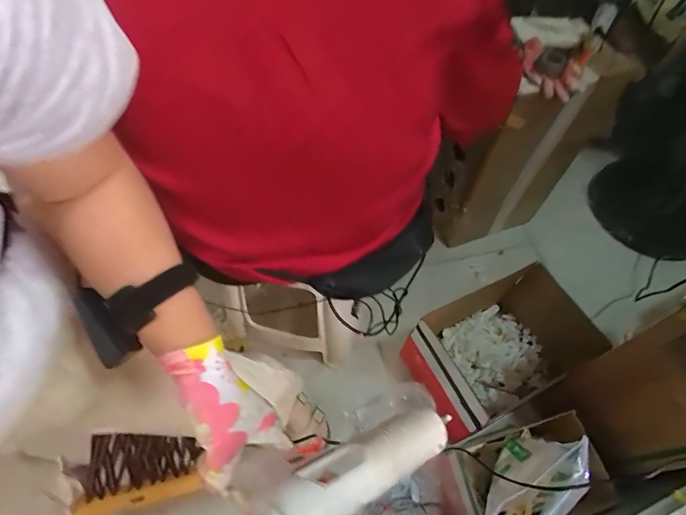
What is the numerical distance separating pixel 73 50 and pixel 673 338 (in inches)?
34.16

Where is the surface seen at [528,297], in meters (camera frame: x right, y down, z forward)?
(0.517, 0.111, 1.153)

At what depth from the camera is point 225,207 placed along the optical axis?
1.535ft

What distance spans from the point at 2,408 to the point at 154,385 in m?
0.175

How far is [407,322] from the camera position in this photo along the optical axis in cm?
113.9

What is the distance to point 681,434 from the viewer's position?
27.88 inches

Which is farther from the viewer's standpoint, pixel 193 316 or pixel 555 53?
pixel 555 53

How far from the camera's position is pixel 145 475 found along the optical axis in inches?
29.79

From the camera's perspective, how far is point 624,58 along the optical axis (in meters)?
1.132

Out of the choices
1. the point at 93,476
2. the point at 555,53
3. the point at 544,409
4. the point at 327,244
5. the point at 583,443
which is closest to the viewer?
the point at 327,244

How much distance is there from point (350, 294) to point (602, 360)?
1.836 ft

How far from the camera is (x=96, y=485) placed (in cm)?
74.5

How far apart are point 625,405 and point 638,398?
0.033m

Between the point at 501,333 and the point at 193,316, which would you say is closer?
the point at 193,316

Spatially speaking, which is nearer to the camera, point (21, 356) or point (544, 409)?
point (21, 356)

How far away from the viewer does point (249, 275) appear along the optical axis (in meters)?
0.639

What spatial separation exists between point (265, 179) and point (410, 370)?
2.719ft

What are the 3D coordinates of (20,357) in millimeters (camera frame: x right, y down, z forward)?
(-261, 81, 333)

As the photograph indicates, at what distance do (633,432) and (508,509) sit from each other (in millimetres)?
285

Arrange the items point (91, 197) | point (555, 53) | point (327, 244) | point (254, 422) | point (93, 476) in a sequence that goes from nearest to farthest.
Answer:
1. point (91, 197)
2. point (254, 422)
3. point (327, 244)
4. point (93, 476)
5. point (555, 53)

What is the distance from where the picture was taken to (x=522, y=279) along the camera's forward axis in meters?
1.135

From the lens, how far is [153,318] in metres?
0.340

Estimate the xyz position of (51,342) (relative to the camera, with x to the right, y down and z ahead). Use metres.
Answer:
(-0.256, 0.075, 0.362)
